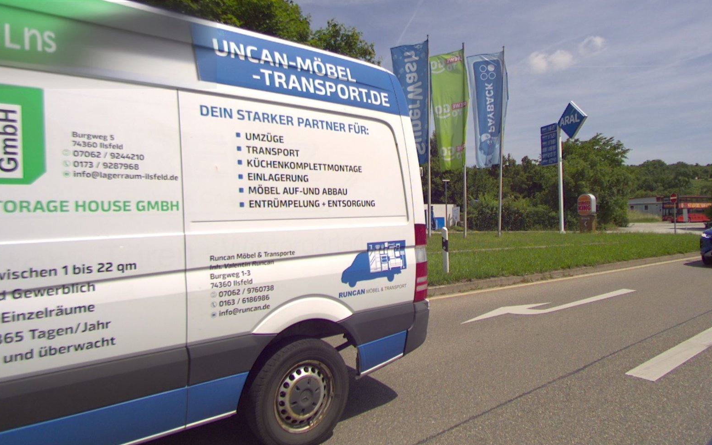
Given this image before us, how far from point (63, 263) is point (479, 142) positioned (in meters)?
23.3

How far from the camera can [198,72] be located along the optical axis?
2.59m

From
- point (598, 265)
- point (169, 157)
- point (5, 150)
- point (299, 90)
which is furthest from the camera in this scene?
point (598, 265)

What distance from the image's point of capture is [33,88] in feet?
6.92

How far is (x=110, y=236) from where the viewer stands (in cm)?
224

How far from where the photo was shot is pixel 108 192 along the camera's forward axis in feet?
7.41

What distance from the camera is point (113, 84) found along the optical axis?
2.32 meters

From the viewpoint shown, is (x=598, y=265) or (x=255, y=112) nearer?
(x=255, y=112)

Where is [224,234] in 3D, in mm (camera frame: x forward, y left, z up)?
(2933, 845, -75)

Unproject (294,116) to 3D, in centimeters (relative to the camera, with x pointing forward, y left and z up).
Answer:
(294, 40, 67)

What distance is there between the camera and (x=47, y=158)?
212 cm

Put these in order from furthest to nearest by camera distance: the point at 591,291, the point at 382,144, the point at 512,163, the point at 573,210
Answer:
the point at 512,163, the point at 573,210, the point at 591,291, the point at 382,144

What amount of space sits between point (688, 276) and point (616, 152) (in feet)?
144

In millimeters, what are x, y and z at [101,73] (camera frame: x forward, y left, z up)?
(2288, 1278, 723)

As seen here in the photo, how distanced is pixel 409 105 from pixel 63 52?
2285 mm

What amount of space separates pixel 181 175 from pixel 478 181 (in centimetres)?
4382

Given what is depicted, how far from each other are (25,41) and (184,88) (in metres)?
0.71

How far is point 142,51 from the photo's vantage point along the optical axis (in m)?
2.40

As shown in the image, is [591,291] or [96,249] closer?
[96,249]

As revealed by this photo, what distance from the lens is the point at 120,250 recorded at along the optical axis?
2.25m

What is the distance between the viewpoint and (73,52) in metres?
2.21

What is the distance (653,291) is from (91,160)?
9.53 metres

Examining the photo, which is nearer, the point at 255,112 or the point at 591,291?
the point at 255,112
